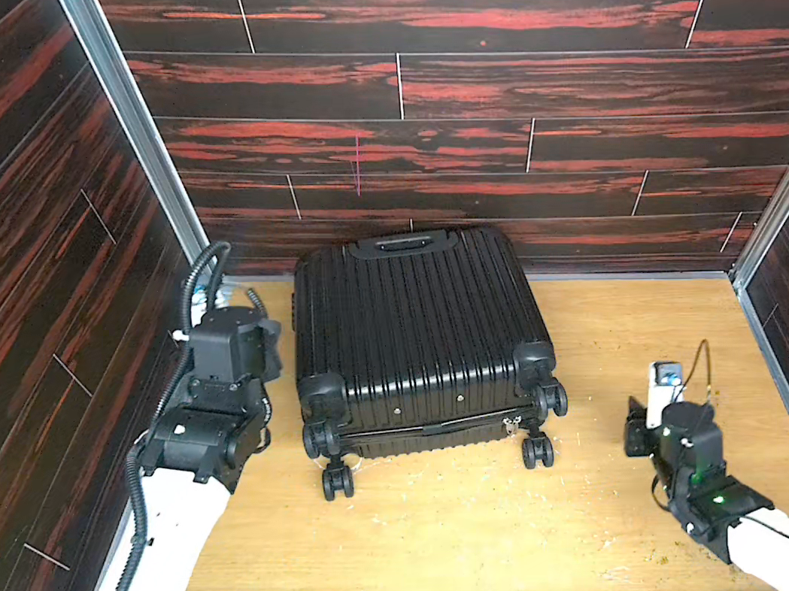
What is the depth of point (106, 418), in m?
0.904
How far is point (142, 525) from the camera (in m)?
0.434
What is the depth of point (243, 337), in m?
0.527
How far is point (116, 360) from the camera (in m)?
0.919
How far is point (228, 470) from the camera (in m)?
0.494
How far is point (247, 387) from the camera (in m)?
0.546
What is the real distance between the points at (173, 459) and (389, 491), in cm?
48.5
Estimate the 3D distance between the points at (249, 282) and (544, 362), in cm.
73.5
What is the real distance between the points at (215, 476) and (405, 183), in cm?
72.0
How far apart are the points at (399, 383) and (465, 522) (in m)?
0.275
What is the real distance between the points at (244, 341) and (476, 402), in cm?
40.0
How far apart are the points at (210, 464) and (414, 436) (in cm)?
43.1
